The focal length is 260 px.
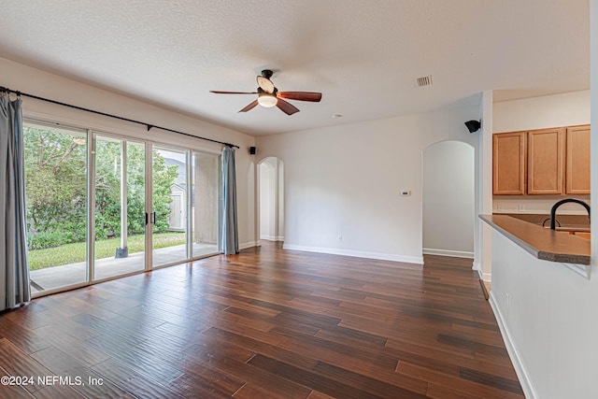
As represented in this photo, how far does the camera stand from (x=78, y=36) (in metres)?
2.61

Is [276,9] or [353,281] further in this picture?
[353,281]

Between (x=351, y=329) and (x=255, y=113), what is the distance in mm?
4002

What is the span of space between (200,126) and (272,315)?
4.22m

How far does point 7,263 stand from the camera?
296 cm

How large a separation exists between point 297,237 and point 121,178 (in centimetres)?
383

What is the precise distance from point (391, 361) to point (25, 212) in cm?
435

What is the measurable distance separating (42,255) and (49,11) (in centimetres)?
293

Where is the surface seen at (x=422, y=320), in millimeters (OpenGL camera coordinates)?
(1286, -1262, -2717)

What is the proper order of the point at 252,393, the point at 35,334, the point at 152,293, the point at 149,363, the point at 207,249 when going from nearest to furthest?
1. the point at 252,393
2. the point at 149,363
3. the point at 35,334
4. the point at 152,293
5. the point at 207,249

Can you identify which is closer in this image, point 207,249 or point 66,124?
point 66,124

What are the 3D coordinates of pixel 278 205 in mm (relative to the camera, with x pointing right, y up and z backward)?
(-623, -174, -8109)

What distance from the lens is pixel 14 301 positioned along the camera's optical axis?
299 centimetres

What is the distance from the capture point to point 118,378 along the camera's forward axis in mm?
1879

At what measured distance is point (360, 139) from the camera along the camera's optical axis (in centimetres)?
565

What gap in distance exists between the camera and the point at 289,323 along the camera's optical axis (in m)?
2.68

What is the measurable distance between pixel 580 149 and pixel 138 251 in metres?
7.02

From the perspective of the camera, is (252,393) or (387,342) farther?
(387,342)

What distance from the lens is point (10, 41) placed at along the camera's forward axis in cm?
269

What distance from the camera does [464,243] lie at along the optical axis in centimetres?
567

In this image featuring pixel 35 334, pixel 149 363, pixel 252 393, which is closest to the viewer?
pixel 252 393

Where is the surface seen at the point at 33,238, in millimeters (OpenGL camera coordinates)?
(-3423, -505, -3367)

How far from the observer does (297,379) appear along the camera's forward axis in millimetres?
1863
